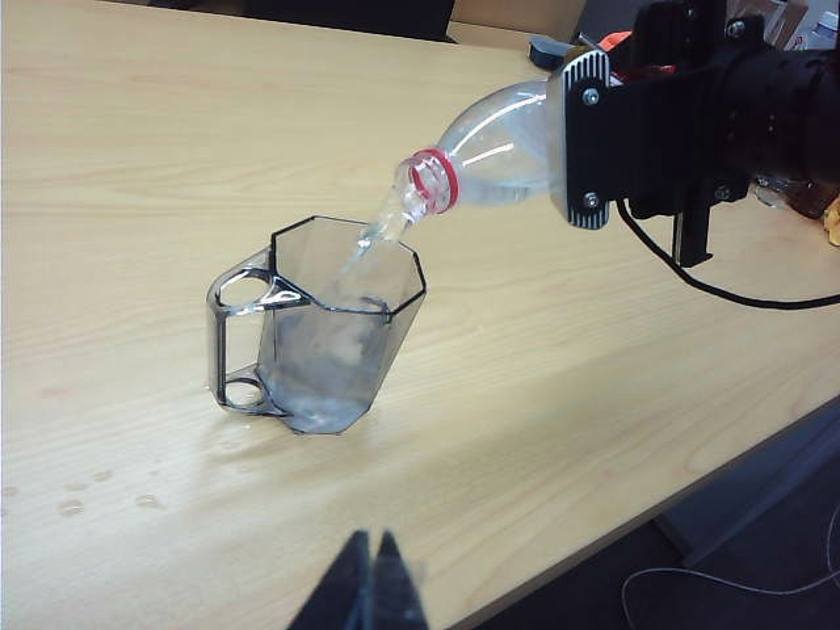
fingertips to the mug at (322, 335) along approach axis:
180mm
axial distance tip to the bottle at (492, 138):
237mm
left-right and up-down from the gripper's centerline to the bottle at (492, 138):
right: 37mm, up: 13mm
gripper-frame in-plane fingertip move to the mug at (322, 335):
left: 45mm, down: 67mm
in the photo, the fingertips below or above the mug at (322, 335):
below
